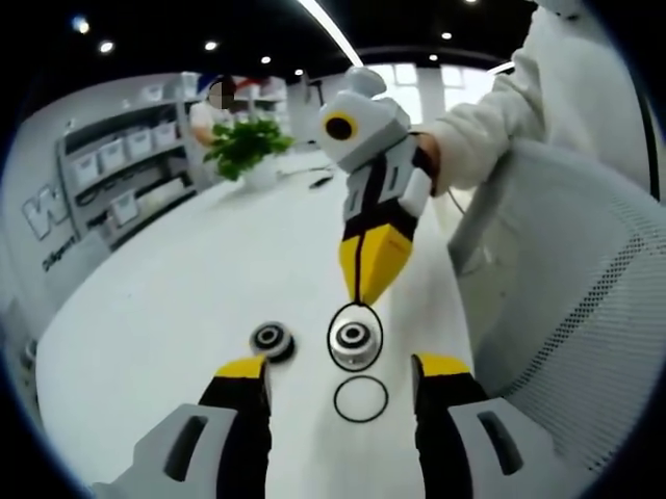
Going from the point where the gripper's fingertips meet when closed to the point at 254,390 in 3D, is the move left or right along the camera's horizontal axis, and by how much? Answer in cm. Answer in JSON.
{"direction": "left", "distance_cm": 3.6}

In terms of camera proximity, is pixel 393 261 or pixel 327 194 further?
pixel 327 194

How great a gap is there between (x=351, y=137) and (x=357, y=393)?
21.1 centimetres

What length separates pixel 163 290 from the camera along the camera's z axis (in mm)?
311

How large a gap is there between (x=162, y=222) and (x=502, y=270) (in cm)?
110.8

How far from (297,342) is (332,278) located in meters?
0.10

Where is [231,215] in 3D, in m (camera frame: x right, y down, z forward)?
(-0.313, -0.116, 0.590)

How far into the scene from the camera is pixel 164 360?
7.34 inches

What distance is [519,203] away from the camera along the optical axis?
18.9 centimetres

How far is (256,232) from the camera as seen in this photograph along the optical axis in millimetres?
452

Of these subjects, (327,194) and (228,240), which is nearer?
(228,240)

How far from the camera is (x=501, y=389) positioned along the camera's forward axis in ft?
0.52

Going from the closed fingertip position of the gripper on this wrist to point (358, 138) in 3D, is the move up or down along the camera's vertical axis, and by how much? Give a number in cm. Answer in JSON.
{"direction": "up", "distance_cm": 15.4}

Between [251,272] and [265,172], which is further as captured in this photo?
[265,172]

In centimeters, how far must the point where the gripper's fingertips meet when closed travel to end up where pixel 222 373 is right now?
6.7

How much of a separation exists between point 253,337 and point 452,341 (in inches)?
7.60

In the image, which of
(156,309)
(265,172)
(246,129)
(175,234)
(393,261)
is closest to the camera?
(393,261)

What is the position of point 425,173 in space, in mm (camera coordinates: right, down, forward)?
(62, -58, 141)

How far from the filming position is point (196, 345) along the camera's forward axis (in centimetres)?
20.8

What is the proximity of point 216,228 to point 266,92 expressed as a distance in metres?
4.10

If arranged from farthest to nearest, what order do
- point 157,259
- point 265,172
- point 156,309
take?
point 265,172 > point 157,259 > point 156,309

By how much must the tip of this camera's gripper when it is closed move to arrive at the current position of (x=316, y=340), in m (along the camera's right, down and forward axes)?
(-0.025, 0.027, 0.093)

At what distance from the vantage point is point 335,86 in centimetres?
376.5

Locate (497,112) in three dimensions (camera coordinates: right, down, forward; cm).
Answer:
(21.2, -18.9, 18.9)

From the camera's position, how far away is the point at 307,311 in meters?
0.24

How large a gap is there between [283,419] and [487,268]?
0.956 feet

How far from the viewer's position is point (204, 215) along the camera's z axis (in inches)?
25.78
